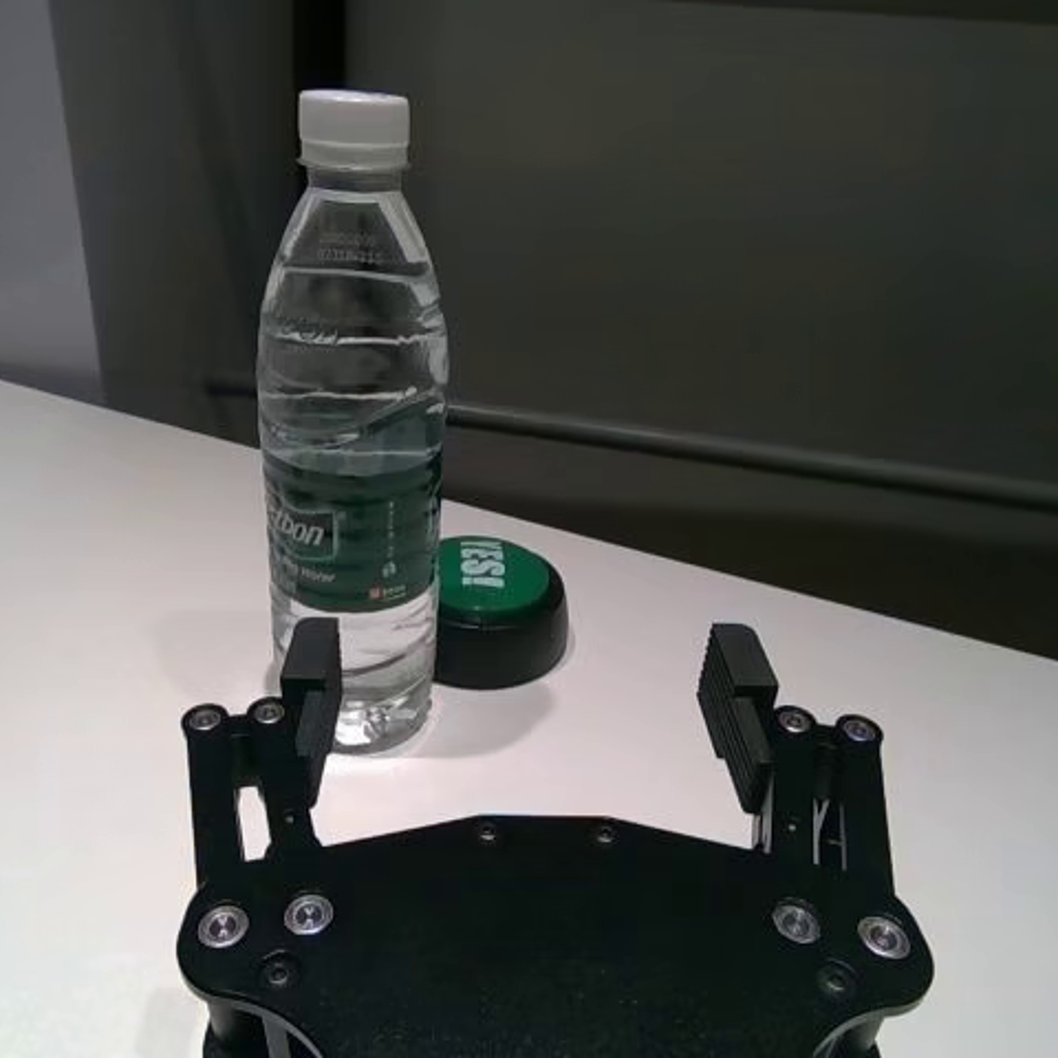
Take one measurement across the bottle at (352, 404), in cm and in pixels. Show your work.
Real size ≈ 22.3 cm
Edge pixels: (352, 93), (352, 750)
Apparent size = 750 − 93 = 657 px
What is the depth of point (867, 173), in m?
0.759
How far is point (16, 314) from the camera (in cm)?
63.8
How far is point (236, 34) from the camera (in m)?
0.742
